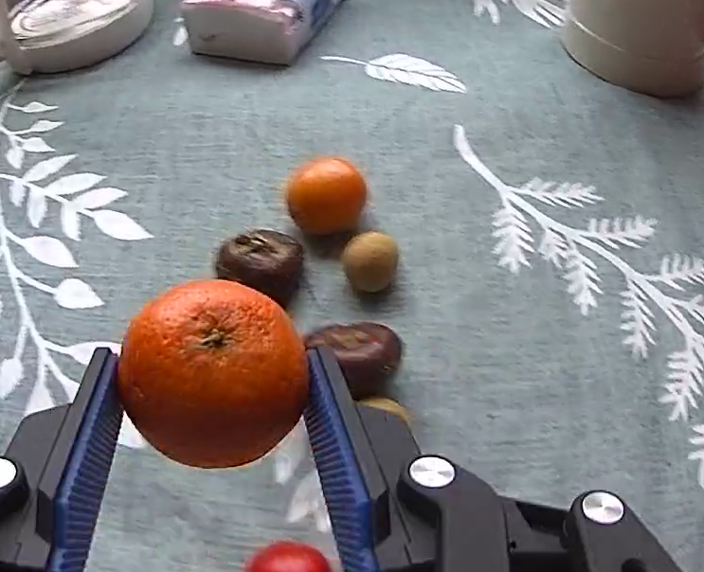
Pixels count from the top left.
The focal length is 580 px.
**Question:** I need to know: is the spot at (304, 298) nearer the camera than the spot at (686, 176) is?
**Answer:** yes

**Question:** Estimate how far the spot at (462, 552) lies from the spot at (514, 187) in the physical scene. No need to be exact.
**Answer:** 27 centimeters

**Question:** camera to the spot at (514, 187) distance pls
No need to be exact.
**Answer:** 31 centimeters

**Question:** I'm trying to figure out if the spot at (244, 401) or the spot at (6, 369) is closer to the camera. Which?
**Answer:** the spot at (244, 401)

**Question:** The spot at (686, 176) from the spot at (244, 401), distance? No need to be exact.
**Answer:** 32 centimeters

